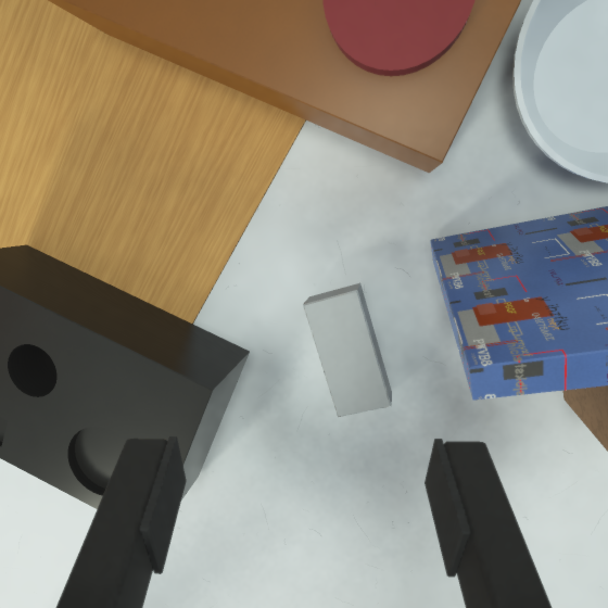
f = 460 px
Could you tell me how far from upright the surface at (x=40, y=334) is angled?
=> 90 deg
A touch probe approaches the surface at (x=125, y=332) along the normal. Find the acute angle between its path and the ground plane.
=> 0 deg
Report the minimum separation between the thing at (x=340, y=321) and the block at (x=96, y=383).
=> 4.6 cm
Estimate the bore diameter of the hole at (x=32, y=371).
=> 3.0 cm
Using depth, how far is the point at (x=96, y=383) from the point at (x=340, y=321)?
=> 13.1 cm
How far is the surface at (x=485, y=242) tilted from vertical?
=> 18 deg
